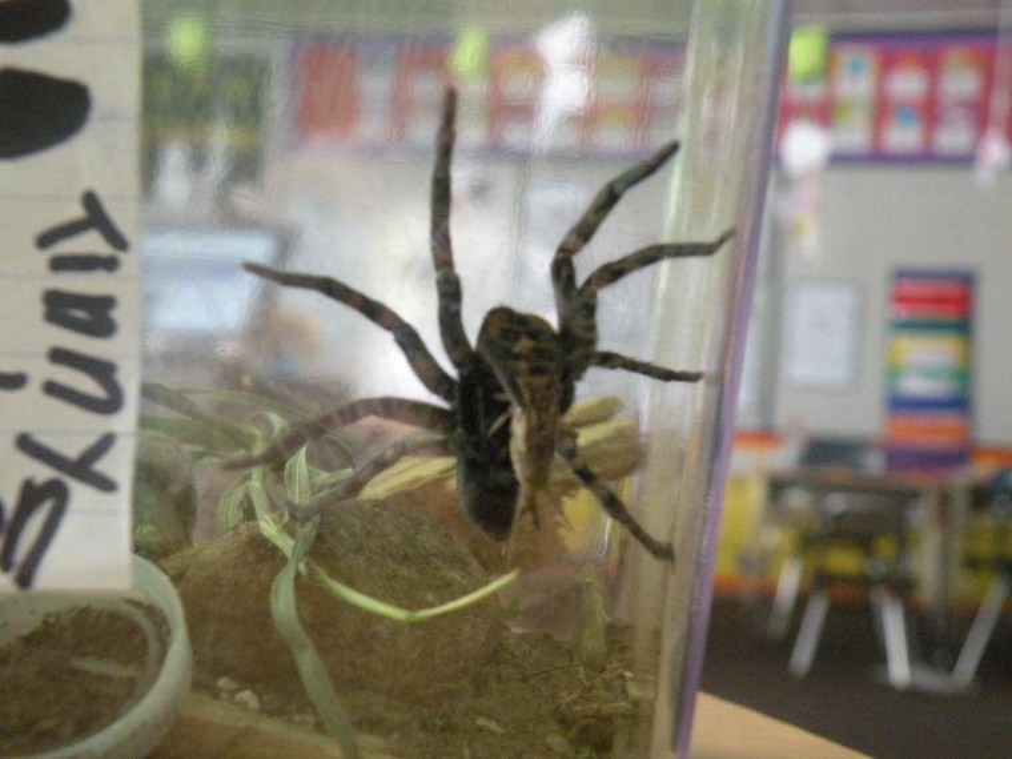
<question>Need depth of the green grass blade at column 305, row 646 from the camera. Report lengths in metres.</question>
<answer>around 0.208m</answer>
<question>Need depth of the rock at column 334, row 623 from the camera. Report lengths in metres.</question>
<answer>around 0.211m</answer>
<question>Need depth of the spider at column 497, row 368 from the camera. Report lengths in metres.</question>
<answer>around 0.224m</answer>
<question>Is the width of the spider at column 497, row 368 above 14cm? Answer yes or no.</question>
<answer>no</answer>
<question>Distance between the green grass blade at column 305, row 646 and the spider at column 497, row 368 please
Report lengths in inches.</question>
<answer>around 1.7in</answer>
